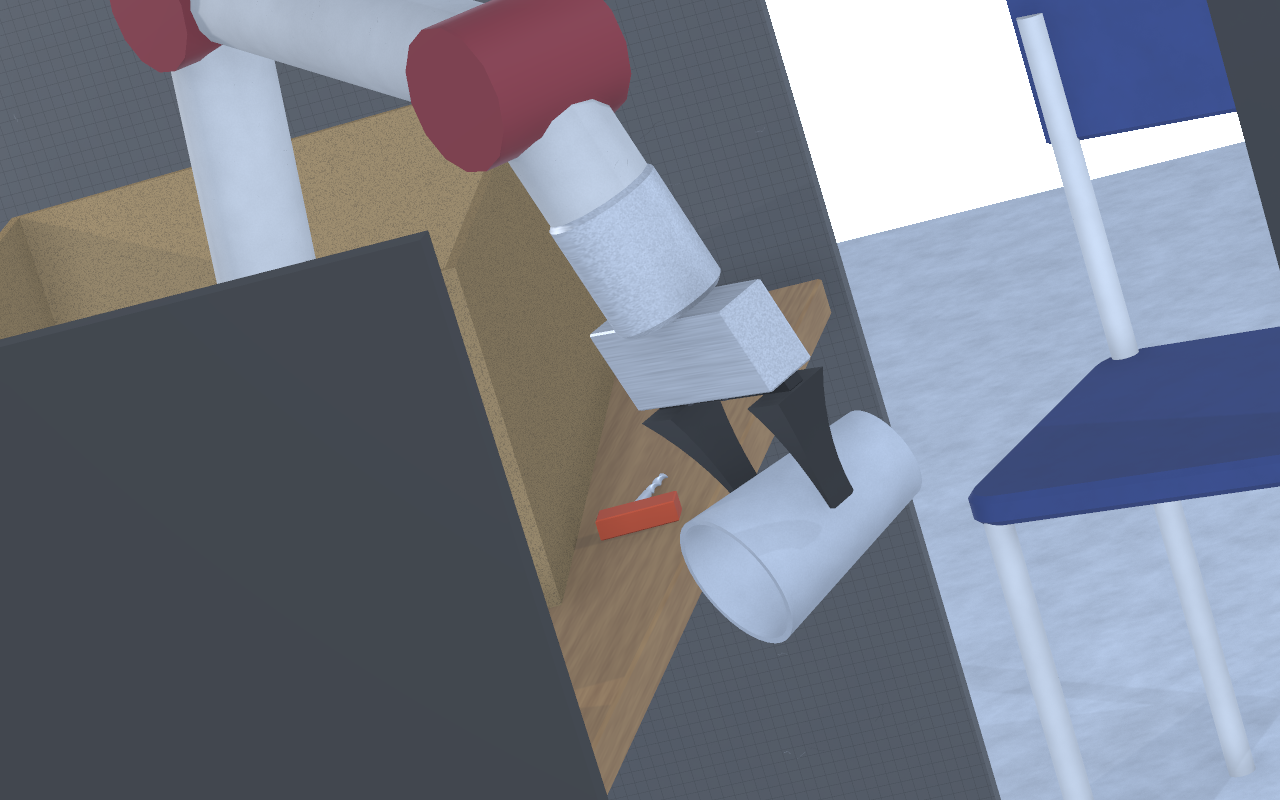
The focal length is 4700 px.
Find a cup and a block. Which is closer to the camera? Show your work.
Cup: at (795, 531), depth ≈ 224.6 cm
Block: at (638, 515), depth ≈ 297.0 cm
Comparison: 224.6 < 297.0
Closer to the camera: cup
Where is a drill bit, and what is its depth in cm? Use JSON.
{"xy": [652, 487], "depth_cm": 304.9}
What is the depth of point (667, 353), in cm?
226.0
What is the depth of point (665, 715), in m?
3.639
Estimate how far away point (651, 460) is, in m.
3.130
